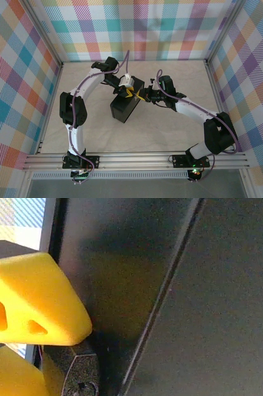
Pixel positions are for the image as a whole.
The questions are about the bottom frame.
Distance of the padlock at [75, 384] relative to point [110, 240]?
A: 7.0 cm B: 4.9 cm
Answer: B
Would you say point [62, 206] is behind point [125, 234], depth-wise, from the camera's view?
A: Yes B: No
Answer: A
Is point [67, 213] at a shallower depth than the padlock at [75, 384]?
A: No B: Yes
Answer: A
